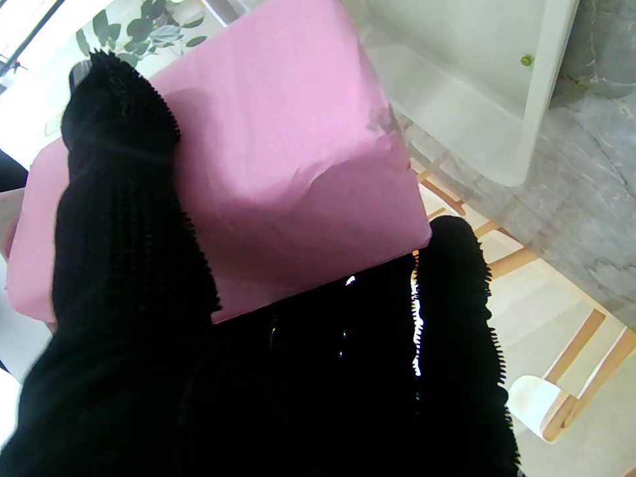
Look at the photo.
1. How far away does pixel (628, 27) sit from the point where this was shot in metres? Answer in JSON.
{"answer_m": 0.160}
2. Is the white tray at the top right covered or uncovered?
Uncovered
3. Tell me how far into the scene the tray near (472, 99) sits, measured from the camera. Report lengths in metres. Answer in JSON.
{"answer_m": 0.273}
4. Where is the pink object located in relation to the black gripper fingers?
The pink object is between the black gripper fingers.
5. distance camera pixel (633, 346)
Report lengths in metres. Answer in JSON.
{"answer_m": 0.357}
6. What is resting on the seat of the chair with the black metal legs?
The chair legs are light wood, not black metal.
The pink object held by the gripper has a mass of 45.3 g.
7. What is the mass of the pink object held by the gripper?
45.3 g
